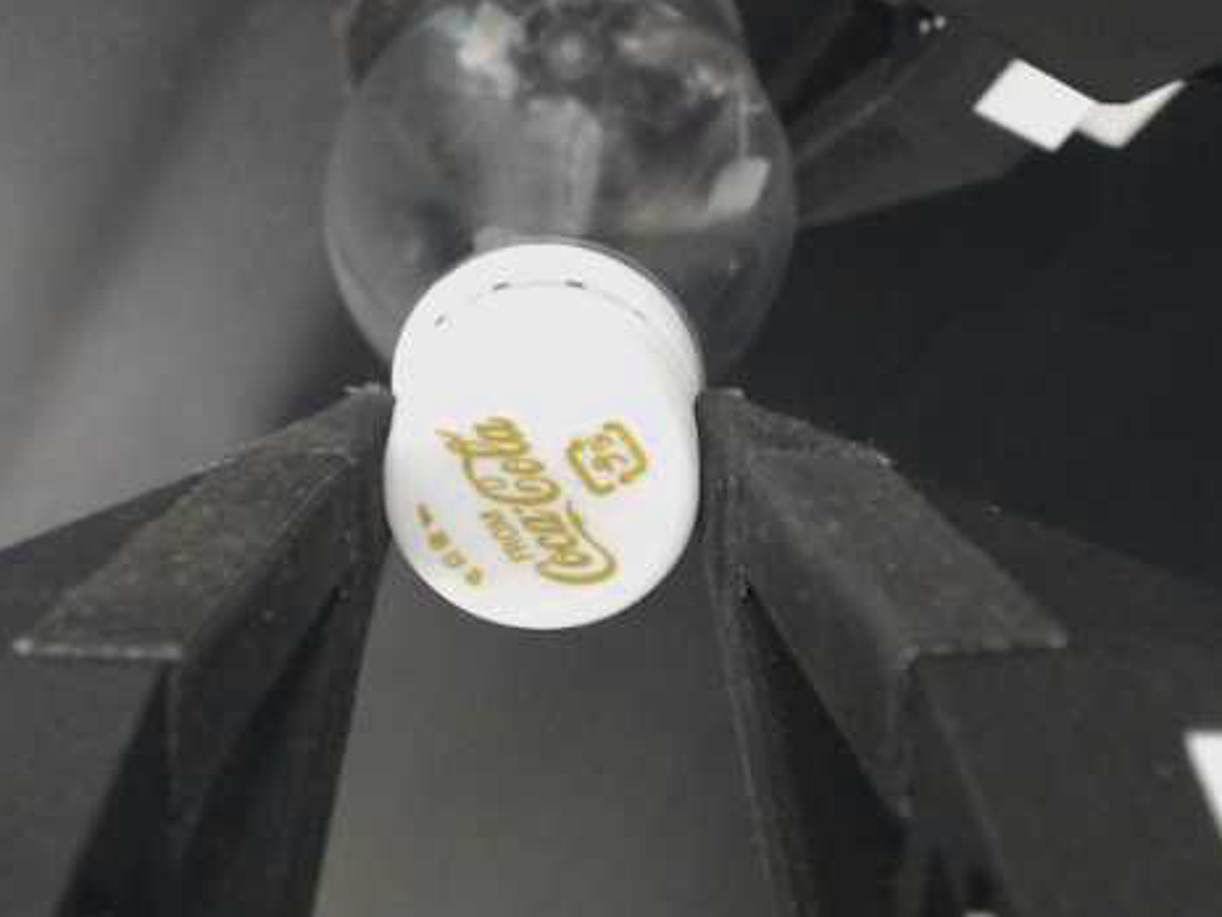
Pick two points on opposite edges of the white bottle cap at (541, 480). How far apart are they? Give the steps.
Physical size ≈ 3.8 cm
Edges: (535, 628), (551, 244)
Size in pixels = √((551 - 535)² + (628 - 244)²) = 384 px
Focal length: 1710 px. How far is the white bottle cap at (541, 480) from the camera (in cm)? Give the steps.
Distance from the camera = focal length × physical size / size in pixels = 1710 × 3.8 / 384 = 16.9 cm
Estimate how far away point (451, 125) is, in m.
0.224
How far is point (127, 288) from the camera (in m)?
0.373
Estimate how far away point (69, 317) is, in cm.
37.6
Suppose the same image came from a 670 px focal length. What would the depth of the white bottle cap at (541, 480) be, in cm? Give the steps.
Distance from the camera = focal length × physical size / size in pixels = 670 × 3.8 / 384 = 6.6 cm
